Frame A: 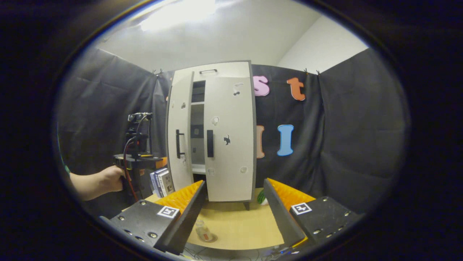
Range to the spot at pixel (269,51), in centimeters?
179.6 centimeters, roughly.
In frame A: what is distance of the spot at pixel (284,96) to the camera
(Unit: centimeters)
95.5 centimeters, roughly.
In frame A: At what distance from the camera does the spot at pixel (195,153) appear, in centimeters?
Approximately 89.2 centimeters.
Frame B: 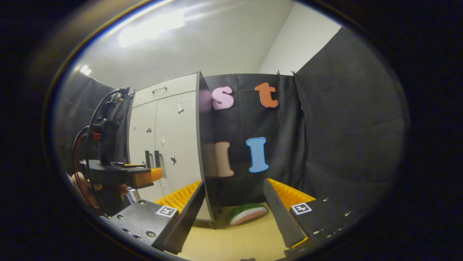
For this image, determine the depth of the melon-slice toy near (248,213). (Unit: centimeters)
It's 55.8 centimeters away.
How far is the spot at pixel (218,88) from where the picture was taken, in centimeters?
96.0 centimeters or so.
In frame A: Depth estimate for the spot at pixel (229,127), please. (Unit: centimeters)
The spot at pixel (229,127) sits about 61.8 centimeters away.
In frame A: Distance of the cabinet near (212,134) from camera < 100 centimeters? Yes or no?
Yes
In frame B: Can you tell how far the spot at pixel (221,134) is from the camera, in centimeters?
I'd say 88.8 centimeters.
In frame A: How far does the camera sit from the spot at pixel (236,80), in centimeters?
That's 61.7 centimeters.
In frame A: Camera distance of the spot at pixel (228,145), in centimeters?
Maybe 61.8 centimeters.
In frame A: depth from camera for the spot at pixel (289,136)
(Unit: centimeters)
That's 95.6 centimeters.
